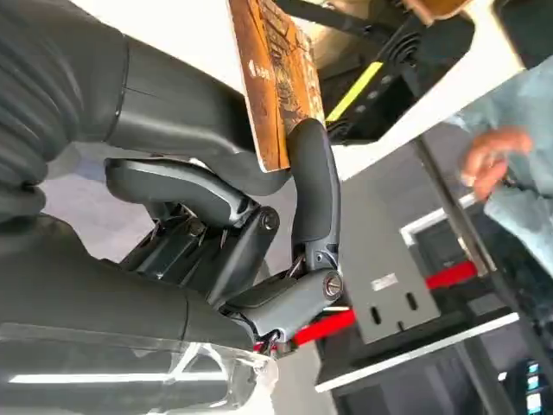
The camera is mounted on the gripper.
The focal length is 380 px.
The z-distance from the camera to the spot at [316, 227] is 0.13 m.
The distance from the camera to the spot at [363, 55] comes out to 0.33 m.
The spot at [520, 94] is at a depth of 0.58 m.
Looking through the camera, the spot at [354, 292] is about 1.05 m away.
